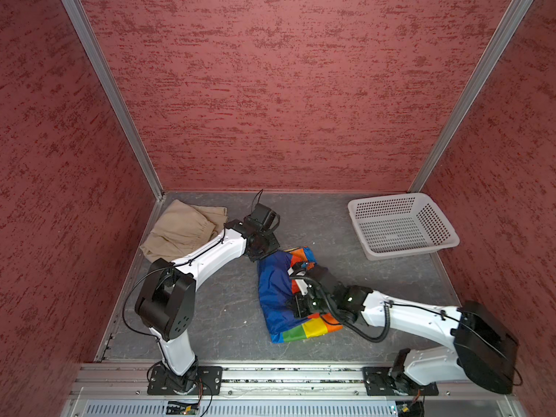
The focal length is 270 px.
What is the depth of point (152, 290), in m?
0.485
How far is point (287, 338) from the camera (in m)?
0.797
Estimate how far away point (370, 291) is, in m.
0.600
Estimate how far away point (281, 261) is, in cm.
92.7
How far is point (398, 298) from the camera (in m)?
0.554
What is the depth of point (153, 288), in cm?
48.4
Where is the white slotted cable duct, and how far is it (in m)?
(386, 408), 0.718 m
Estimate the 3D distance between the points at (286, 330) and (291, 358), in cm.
8.3
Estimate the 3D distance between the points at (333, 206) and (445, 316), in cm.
76.8
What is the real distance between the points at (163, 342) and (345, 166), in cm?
94.7
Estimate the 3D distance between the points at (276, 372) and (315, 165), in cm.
79.5
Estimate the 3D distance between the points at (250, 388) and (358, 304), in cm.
41.3
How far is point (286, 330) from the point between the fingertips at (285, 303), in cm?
7.9
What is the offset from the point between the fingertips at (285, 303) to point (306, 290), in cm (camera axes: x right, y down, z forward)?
5.4, -6.0, -6.6
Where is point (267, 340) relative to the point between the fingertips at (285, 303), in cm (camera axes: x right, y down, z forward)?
-5.8, 11.8, 1.2
